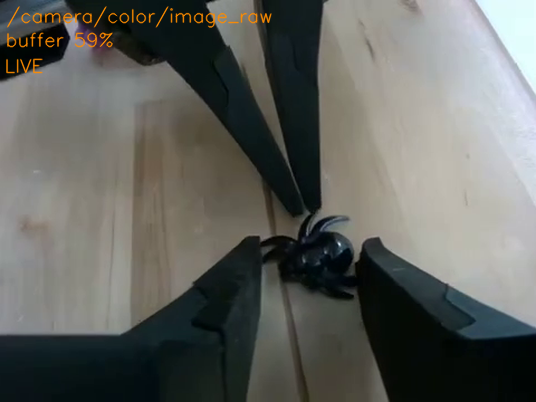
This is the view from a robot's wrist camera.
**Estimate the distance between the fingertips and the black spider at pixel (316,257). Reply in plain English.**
Distance from the fingertips to the black spider at pixel (316,257): 0.8cm.

